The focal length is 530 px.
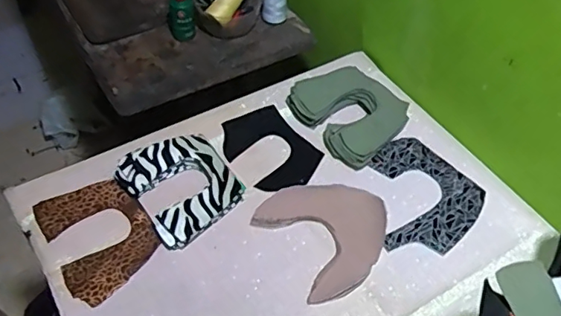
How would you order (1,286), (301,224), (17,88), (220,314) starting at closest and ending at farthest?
(220,314), (301,224), (1,286), (17,88)

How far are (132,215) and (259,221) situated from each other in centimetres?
16.7

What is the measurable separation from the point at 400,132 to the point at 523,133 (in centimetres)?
17.2

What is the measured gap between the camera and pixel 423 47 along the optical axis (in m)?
0.828

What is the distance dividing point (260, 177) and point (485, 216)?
0.313 m

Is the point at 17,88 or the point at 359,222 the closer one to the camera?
the point at 359,222

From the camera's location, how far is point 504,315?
1.577 ft

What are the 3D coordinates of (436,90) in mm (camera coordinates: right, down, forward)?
(241, -105, 830)

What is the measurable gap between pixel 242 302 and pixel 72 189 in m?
0.284

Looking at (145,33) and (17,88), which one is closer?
(145,33)

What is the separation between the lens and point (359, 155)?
0.782 metres

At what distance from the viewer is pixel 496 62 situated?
70.6 cm

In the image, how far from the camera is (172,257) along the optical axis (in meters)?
0.676

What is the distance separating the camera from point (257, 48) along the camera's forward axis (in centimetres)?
94.1

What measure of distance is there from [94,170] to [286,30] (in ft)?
1.467

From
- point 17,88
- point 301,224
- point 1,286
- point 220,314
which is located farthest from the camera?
point 17,88

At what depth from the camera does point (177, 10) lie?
911 mm

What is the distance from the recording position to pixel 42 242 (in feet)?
2.257

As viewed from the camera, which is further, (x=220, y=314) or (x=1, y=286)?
(x=1, y=286)

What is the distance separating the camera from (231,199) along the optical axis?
2.375ft

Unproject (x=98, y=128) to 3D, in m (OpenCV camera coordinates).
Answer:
(-0.575, -0.094, 1.678)

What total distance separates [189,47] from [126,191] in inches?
13.39

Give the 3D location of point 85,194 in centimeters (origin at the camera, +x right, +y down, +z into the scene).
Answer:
(-26.5, 5.0, 72.3)
